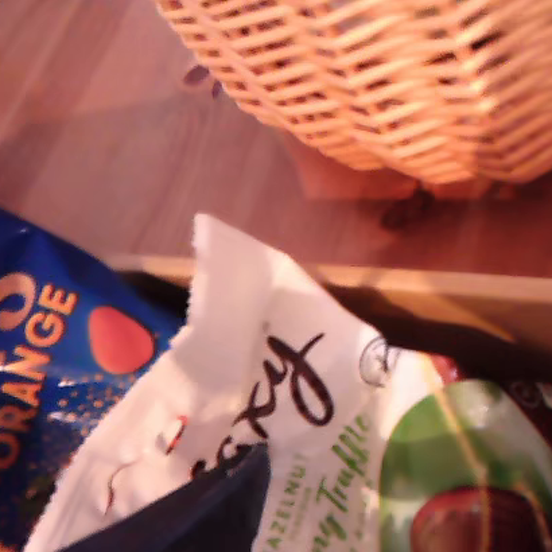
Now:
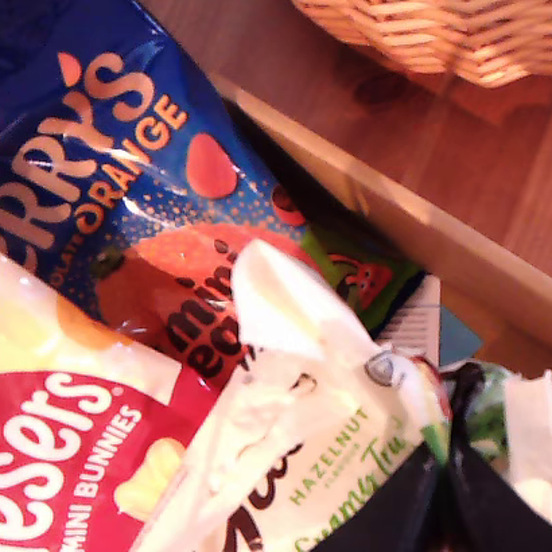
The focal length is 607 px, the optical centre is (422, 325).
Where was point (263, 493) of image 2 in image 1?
out of view
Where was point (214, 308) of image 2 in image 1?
hidden
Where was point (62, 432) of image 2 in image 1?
out of view
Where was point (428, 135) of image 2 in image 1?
[464, 249]
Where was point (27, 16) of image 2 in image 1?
out of view
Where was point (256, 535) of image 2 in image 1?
out of view
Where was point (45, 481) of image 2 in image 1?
out of view
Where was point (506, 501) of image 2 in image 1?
on the gripper
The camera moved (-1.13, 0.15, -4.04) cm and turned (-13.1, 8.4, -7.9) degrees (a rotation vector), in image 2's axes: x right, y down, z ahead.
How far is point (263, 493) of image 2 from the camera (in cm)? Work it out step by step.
Same point in image 1: out of view, so can't triangulate
Depth by eye ≈ 13.0 cm
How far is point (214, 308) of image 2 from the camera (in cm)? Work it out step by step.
Same point in image 1: hidden, so can't triangulate
Depth by eye ≈ 18.1 cm
